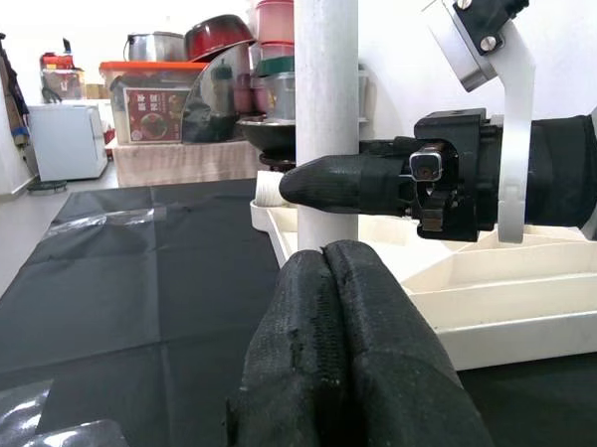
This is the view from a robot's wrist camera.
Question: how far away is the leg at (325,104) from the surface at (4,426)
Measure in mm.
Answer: 270

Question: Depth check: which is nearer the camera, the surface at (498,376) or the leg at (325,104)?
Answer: leg at (325,104)

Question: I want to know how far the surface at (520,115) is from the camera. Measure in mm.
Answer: 154

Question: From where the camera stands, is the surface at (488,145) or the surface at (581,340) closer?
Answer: surface at (488,145)

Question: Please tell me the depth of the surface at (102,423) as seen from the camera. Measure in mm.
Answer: 247

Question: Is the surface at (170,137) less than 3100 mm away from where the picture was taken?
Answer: yes

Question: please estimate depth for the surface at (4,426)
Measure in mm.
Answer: 247

